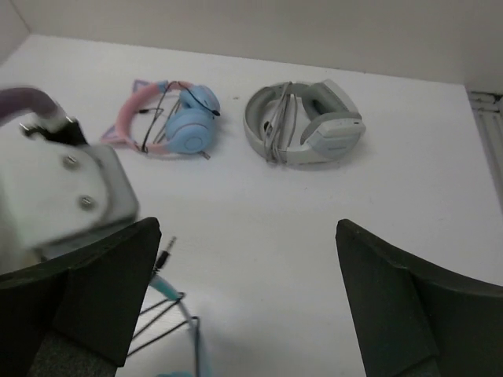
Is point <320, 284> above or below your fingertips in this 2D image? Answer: Point <320, 284> appears below the fingertips in the 2D image.
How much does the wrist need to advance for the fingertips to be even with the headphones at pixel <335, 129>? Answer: Around 0.326 m forward.
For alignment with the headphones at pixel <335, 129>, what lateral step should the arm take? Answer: Should be 0.134 m right.
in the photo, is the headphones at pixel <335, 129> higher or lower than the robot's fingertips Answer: The headphones at pixel <335, 129> is higher in the photo.
